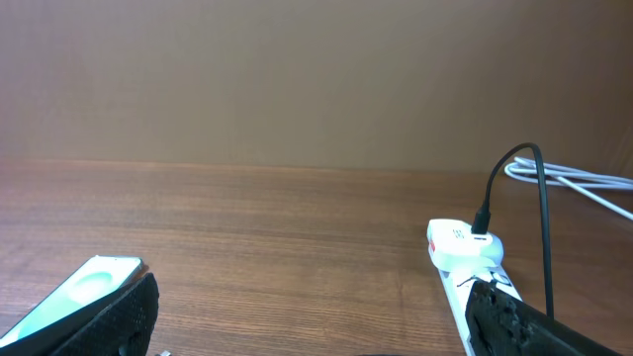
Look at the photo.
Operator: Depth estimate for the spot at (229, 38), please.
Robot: 22 inches
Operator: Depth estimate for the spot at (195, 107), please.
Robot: 24 inches
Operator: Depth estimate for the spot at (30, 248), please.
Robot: 16 inches
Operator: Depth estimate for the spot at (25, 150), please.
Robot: 27 inches
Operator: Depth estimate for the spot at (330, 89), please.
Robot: 23 inches
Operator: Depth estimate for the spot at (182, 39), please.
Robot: 22 inches
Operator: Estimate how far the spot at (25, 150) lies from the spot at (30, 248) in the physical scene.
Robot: 16 inches
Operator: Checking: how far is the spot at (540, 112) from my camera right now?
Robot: 22 inches
